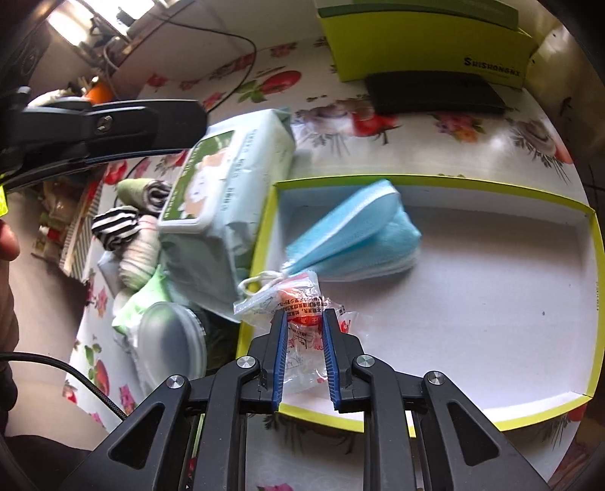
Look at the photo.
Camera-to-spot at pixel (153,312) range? By my estimate, the spot at pixel (153,312) is 14.0 centimeters from the camera.
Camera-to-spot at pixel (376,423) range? By my estimate, the spot at pixel (376,423) is 4.9 centimeters from the camera.
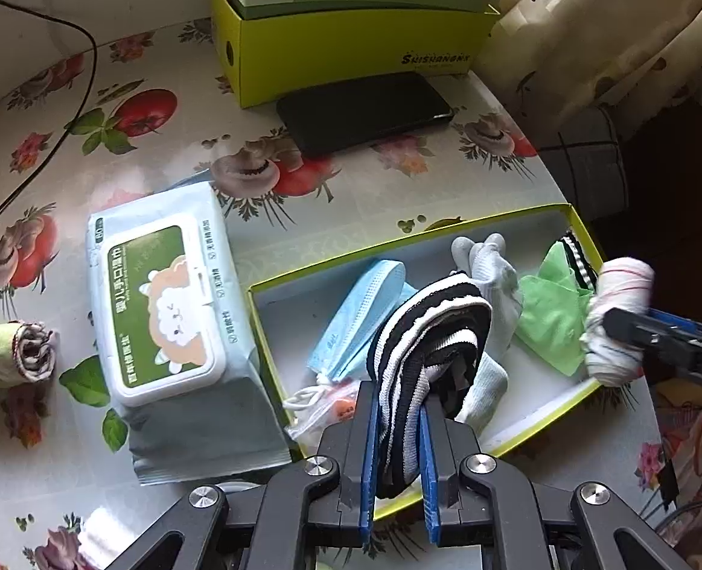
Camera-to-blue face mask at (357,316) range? By my estimate, the blue face mask at (357,316) is 21.9 centimeters from the camera.
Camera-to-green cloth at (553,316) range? By my estimate, the green cloth at (553,316) is 25.0 centimeters from the camera.
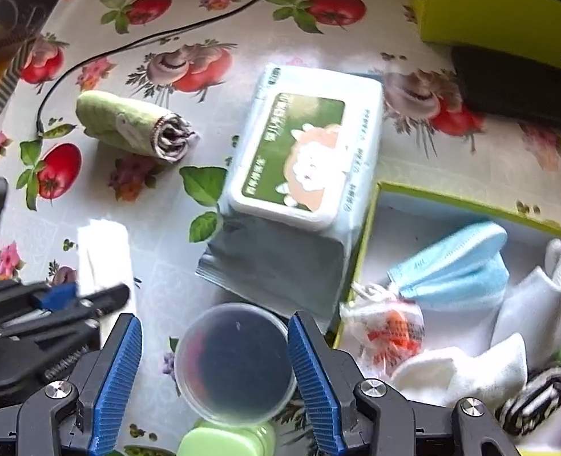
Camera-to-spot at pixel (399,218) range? By my estimate, the spot at pixel (399,218) is 24.7 centimeters from the camera.
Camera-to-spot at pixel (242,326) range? By my estimate, the spot at pixel (242,326) is 18.7 centimeters from the camera.
